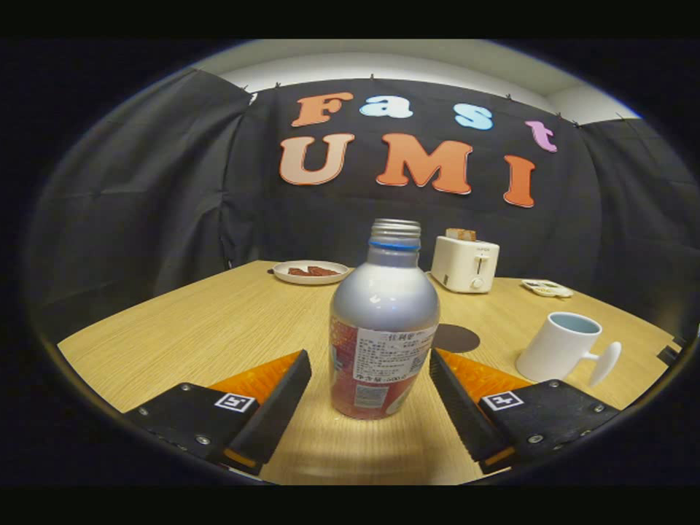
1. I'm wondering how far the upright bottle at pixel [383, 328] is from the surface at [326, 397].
13.0 cm
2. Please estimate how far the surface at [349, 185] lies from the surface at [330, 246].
28.0 cm
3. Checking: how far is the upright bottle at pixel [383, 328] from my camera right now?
12.8 cm
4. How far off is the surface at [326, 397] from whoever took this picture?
19.2 cm
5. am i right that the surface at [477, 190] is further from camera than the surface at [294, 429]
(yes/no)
yes
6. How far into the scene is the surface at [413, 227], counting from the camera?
13.7 cm
